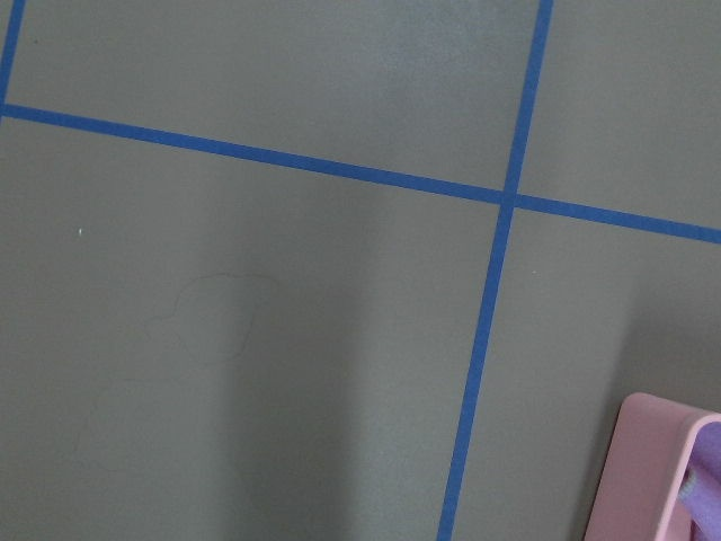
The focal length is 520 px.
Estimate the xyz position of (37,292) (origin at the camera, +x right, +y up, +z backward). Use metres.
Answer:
(-0.249, -0.018, -0.399)

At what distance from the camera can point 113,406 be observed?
393 mm

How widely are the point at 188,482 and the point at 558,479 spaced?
0.885 ft

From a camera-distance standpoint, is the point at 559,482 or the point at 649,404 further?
the point at 559,482

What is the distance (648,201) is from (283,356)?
286 millimetres

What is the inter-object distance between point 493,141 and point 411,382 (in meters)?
0.18

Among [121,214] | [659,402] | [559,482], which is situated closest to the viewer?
[659,402]

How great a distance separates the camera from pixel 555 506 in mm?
370

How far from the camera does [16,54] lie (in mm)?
404

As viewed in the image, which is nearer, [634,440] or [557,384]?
[634,440]

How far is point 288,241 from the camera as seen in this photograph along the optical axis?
1.271 ft

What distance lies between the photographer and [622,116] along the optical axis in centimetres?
37.2

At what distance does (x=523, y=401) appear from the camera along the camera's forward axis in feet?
1.23

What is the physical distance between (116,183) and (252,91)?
125mm

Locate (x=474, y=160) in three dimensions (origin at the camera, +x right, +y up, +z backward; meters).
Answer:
(0.082, 0.079, -0.379)

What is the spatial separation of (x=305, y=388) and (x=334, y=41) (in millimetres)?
258

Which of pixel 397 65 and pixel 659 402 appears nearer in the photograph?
pixel 659 402

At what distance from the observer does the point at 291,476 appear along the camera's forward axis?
0.38 m

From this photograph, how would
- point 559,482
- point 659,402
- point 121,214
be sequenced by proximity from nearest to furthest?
1. point 659,402
2. point 559,482
3. point 121,214

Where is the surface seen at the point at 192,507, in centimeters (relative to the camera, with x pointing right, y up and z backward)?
(-12.7, -17.8, -38.8)

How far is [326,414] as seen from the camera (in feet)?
1.26

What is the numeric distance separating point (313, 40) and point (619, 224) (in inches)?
10.25

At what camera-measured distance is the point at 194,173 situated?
0.39 meters
